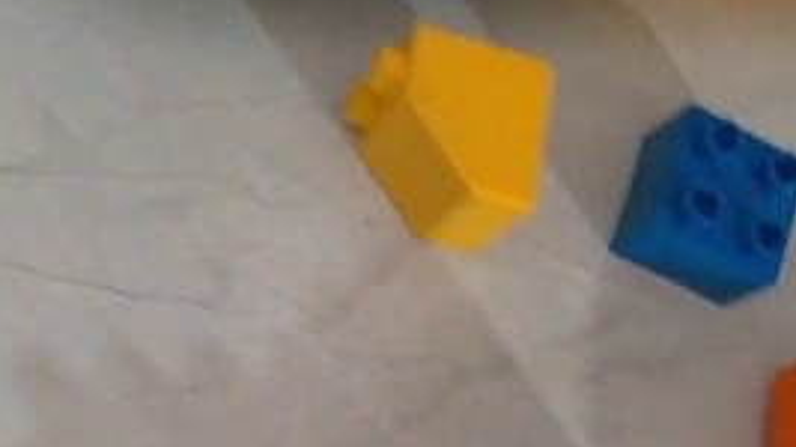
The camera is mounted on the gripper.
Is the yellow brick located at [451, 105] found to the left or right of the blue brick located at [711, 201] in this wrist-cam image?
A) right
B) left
B
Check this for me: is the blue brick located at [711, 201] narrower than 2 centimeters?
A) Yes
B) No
B
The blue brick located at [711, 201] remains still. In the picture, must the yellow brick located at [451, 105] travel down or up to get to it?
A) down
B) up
A
